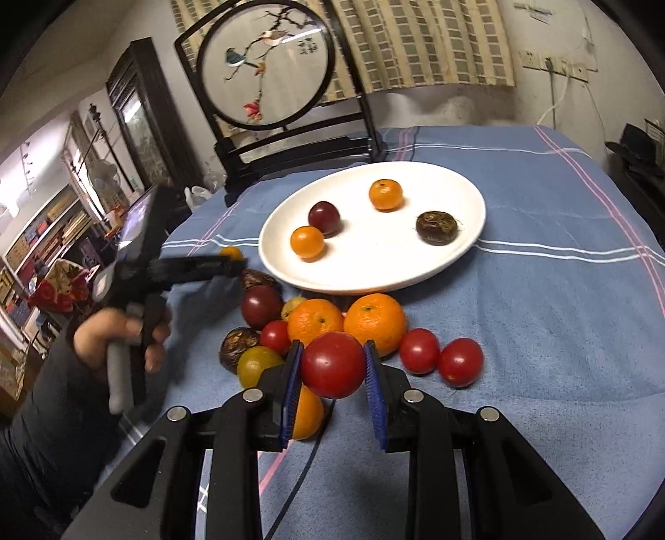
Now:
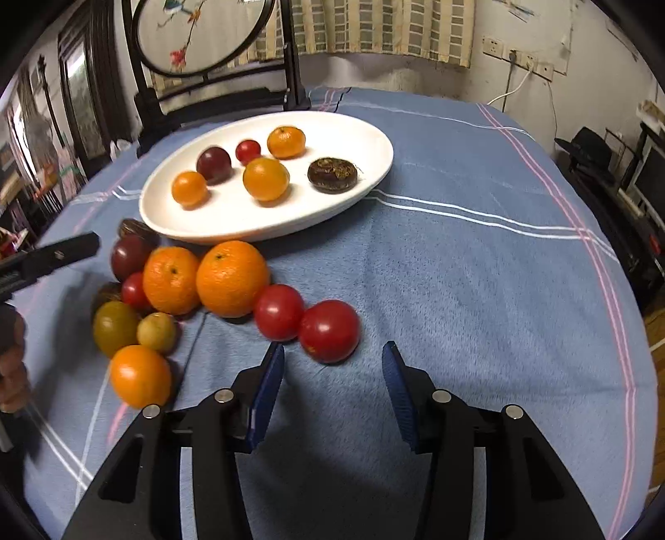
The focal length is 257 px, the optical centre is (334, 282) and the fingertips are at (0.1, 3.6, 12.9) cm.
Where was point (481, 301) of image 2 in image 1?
[565, 328]
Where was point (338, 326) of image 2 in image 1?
[470, 358]
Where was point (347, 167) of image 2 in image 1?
[449, 220]
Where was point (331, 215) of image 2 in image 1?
[446, 266]
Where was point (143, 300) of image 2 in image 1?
[286, 345]
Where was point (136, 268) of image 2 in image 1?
[272, 316]
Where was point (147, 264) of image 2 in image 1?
[289, 314]
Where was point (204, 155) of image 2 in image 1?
[314, 210]
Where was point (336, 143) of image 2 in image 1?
[430, 193]
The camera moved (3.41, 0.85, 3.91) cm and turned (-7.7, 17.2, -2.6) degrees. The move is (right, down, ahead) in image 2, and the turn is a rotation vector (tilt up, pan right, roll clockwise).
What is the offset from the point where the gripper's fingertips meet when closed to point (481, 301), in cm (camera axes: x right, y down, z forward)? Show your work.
Match in image 1: (565, 328)
Lens distortion: too large to triangulate
Estimated depth ≈ 14.6 cm
Right of the camera ≈ 9.5 cm
Down from the camera ≈ 1.2 cm
Offset = (right, down, depth) - fingertips = (9.5, 1.2, 14.6) - (0.1, 3.6, 12.9) = (9.4, -2.4, 1.7) cm
Is that point where the fingertips would close? no
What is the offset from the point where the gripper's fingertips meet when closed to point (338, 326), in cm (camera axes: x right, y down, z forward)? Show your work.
Match in image 1: (470, 358)
Lens distortion: too large to triangulate
Estimated depth ≈ 11.5 cm
Right of the camera = (x - centre x) · depth / focal length = (338 - 334) · 11.5 / 257 = 0.2 cm
Down from the camera = (y - centre y) · depth / focal length = (326 - 282) · 11.5 / 257 = 2.0 cm
Offset = (right, down, depth) - fingertips = (0.2, 2.0, 11.5) - (0.1, 3.6, 12.9) = (0.1, -1.6, -1.4) cm
Is that point where the fingertips would close? no
